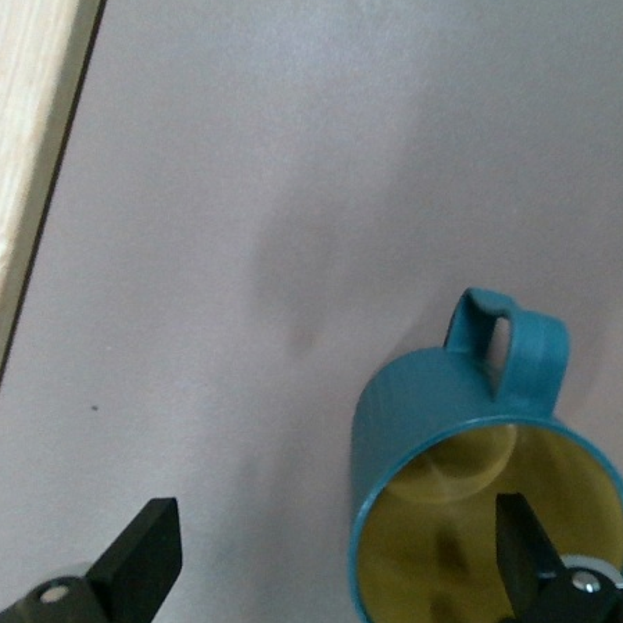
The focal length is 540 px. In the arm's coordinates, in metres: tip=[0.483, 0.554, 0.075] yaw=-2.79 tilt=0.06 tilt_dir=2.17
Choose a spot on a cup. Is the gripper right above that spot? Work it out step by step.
Cup: at (483, 493)
Going straight down, the gripper lands at: (344, 439)
Gap right in the image ≈ 0.056 m
Gap up in the image ≈ -0.026 m
Image right, in the arm's axes = (cos(yaw), sin(yaw)) = (cos(-2.79), sin(-2.79)) = (-0.939, -0.344)
Image up, in the arm's axes = (-sin(yaw), cos(yaw)) = (0.344, -0.939)
Move = gap right × image right + gap up × image up = 0.056 × (-0.939, -0.344) + (-0.026) × (0.344, -0.939) = (-0.062, 0.005) m
Goal = tip + move = (0.483, 0.554) + (-0.062, 0.005) = (0.421, 0.559) m
Distance to move = √((-0.062)² + 0.005²) = 0.062 m
Lined up (within 0.02 m)? 0.062 ≥ 0.02, so no
